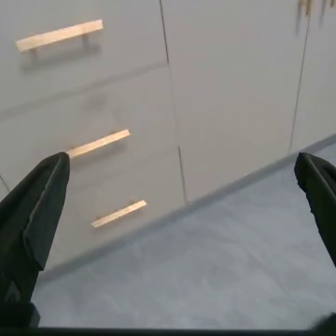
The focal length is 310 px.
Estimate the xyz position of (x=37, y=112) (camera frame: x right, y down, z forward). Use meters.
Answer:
(-0.243, -0.104, 0.565)

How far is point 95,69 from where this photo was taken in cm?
57.6

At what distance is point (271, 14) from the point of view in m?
0.709

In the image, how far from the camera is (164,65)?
2.116 feet

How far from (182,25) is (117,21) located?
14.0 cm

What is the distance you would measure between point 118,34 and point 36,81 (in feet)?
0.560

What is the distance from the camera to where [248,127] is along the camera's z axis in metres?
0.884

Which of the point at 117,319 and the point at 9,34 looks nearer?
the point at 9,34

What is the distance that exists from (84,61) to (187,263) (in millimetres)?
555

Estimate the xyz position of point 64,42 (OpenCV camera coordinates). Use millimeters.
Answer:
(-179, -218, 525)

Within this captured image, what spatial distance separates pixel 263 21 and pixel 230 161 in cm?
38.8

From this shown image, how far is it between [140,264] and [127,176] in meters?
0.252

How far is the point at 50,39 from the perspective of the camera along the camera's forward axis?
19.77 inches

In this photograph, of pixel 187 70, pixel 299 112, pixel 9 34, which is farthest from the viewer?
pixel 299 112

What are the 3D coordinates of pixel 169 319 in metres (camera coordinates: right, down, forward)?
(0.003, 0.365, 0.738)

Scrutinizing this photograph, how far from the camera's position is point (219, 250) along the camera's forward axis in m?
0.827

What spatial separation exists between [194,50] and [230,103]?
0.192 m

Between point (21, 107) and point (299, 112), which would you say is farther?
point (299, 112)

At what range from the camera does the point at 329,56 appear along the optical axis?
876 mm

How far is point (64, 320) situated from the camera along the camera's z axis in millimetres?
748

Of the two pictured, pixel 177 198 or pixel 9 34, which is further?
pixel 177 198

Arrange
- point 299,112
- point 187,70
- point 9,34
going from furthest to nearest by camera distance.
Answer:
point 299,112, point 187,70, point 9,34

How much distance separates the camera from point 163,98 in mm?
687
